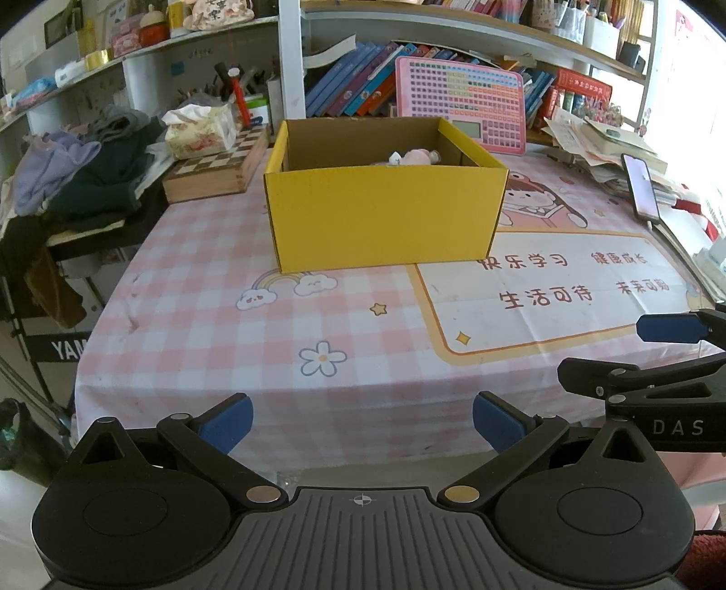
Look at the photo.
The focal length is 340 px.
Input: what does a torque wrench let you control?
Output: how tightly a fastener is turned
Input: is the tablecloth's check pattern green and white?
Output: No, the checks are pink and white.
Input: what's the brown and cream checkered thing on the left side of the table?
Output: It looks like a wooden box with a chessboard pattern on top.
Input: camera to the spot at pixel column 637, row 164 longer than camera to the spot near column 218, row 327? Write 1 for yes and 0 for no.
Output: 1
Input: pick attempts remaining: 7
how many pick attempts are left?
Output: 7 pick attempts
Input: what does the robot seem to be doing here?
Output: It seems to be handling an open box on the table, maybe putting something in or taking something out.
